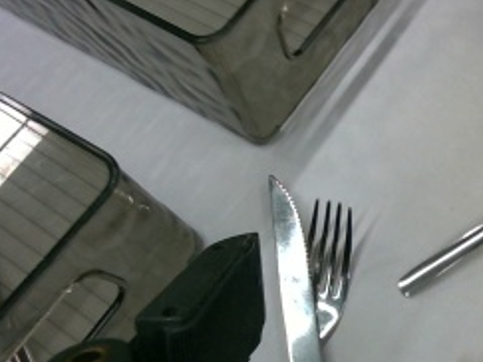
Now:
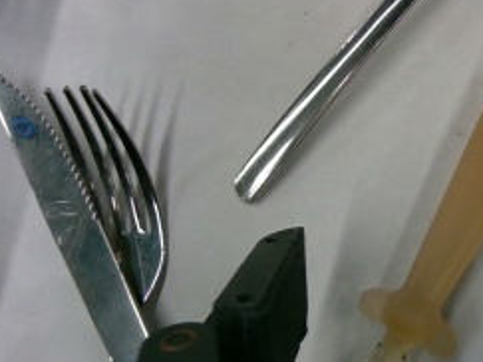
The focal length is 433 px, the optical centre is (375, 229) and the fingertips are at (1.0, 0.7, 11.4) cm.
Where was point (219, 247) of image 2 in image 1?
[378, 318]
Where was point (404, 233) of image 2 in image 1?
out of view
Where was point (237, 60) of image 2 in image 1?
[418, 209]
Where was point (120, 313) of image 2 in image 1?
[306, 341]
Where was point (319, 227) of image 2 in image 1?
[447, 323]
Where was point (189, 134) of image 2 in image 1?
[376, 243]
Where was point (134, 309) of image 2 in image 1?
[316, 341]
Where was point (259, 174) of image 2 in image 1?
[415, 279]
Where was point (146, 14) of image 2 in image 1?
[368, 169]
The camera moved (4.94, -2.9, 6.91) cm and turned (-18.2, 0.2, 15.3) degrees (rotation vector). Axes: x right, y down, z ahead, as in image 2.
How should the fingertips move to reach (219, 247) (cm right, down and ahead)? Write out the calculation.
In image 1: (378, 318)
Lens distortion: small
Corrected for the turn = (378, 318) rotated by (18.2, -0.2, -15.3) degrees = (381, 177)
Disparity in x = 381 - 219 = 162 px
Pixels from centre = 381 - 375 = 6 px
Depth = (focal length * move right - pixels from centre * move ahead) / disparity = (433 * 4.94 - 6 * 6.91) / 162 = (2139.02 - 41.46) / 162 = 2097.56 / 162 = 12.9 cm
Right of the camera = (x - centre x) * depth / focal length = (219 - 375) * 12.9 / 433 = -4.6 cm
Down from the camera = (y - centre y) * depth / focal length = (247 - 229) * 12.9 / 433 = 0.5 cm
Offset = (right, down, depth) - fingertips = (-4.6, 0.5, 12.9) - (1.0, 0.7, 11.4) = (-5.6, -0.2, 1.5) cm
If I closed now, would that point be between the fingertips? no
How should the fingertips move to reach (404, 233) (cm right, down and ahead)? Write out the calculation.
In image 1: out of view, so can't triangulate
Depth ≈ 12.4 cm
Right of the camera = (x - centre x) * depth / focal length = (404 - 375) * 12.4 / 433 = 0.8 cm
Down from the camera = (y - centre y) * depth / focal length = (233 - 229) * 12.4 / 433 = 0.1 cm
Offset = (right, down, depth) - fingertips = (0.8, 0.1, 12.4) - (1.0, 0.7, 11.4) = (-0.2, -0.6, 1.0) cm
If I closed now, would that point be between the fingertips? maybe
